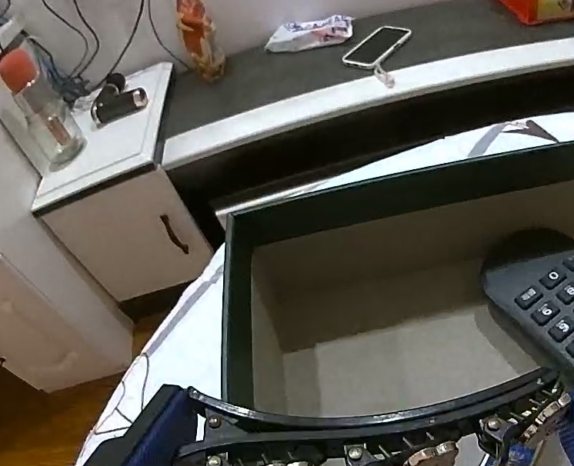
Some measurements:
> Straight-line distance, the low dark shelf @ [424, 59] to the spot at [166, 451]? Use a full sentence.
The 3D distance between the low dark shelf @ [424, 59] and the spot at [166, 451] comes to 0.89 m.
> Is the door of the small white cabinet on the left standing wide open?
No, the cabinet door is closed.
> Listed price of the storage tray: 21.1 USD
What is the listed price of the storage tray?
21.1 USD
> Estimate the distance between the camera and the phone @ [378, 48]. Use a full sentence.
The camera is separated from the phone @ [378, 48] by 0.91 m.
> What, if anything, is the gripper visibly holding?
Nothing that can be seen.
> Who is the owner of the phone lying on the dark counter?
The photo does not show who owns the phone.
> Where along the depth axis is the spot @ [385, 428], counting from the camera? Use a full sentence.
From the viewpoint of this photo, the spot @ [385, 428] is 0.09 m away.
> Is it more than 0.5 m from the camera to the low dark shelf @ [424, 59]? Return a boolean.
True
